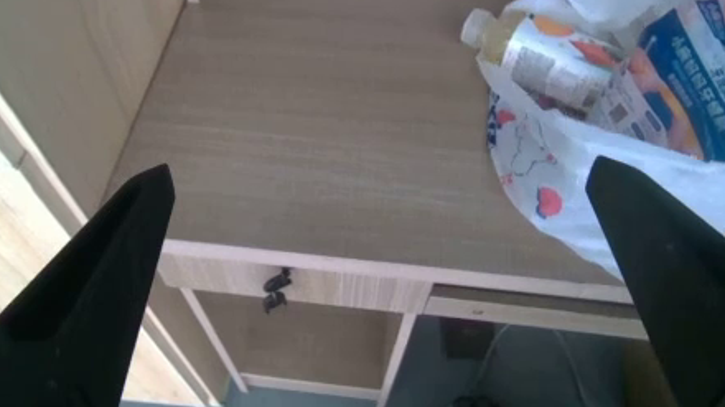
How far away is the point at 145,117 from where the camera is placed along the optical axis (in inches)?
21.08

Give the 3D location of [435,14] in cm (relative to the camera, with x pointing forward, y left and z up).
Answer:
(65.2, -8.5, 22.3)

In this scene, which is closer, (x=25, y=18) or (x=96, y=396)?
(x=96, y=396)

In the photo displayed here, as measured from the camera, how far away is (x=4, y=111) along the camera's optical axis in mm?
339

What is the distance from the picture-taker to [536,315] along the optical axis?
57.5 centimetres

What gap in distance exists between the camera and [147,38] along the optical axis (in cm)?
54.5

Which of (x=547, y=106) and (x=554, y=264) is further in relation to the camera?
(x=547, y=106)

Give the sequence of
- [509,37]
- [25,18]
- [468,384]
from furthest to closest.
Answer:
1. [468,384]
2. [509,37]
3. [25,18]

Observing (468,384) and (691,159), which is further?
(468,384)

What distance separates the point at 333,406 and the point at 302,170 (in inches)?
27.89

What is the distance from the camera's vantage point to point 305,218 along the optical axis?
485 mm

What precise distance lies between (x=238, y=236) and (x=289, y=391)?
71.1cm

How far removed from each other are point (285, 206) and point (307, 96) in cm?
13.7

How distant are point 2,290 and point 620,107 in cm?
64.3

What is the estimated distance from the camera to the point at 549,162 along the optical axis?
0.43 m

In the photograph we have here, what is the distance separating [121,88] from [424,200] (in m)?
0.30

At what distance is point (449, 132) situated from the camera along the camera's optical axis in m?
0.55

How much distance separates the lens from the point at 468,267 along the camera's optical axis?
0.47 meters

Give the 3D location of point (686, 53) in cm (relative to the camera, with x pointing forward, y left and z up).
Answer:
(43.4, -24.8, 11.5)

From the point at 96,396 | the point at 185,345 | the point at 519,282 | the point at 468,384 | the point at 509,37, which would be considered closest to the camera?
the point at 96,396

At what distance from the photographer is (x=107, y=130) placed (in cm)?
48.1

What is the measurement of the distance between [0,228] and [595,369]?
108.4cm

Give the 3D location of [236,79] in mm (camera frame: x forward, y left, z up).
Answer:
(573, 135, 131)
